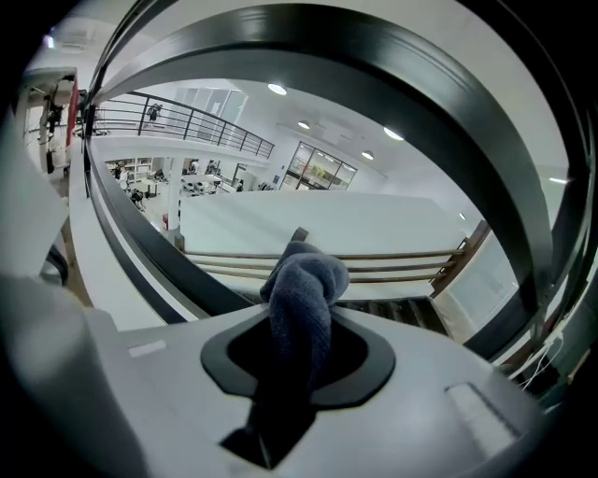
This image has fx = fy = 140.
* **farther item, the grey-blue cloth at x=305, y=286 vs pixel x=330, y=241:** pixel x=330, y=241
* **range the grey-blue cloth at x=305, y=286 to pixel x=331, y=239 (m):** 1.53
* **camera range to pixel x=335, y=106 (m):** 3.96
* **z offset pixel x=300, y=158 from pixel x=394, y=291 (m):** 5.46
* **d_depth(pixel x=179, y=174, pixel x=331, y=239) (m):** 1.37
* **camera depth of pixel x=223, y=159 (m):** 4.04
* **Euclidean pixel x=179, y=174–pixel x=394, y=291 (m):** 5.32
